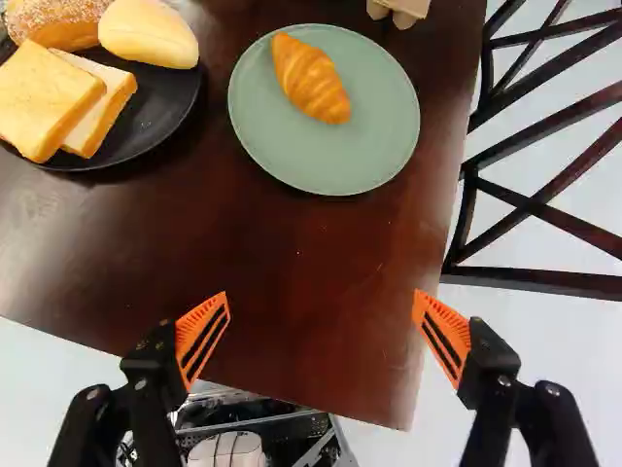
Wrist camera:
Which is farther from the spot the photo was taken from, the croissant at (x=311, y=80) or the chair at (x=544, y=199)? The chair
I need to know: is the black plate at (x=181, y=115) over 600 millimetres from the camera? Nope
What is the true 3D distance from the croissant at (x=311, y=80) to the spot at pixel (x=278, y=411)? 1003 millimetres
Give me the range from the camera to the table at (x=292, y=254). 284 millimetres
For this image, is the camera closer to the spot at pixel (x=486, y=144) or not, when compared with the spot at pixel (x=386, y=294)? Nope
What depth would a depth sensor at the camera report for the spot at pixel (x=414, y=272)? 302 millimetres
